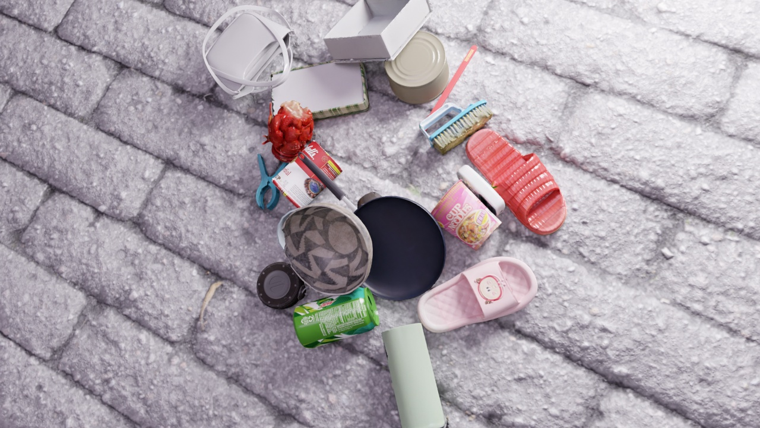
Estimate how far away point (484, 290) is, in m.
0.959
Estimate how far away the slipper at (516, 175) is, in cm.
102.2
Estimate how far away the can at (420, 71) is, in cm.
110.8
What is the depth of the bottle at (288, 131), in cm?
109.8
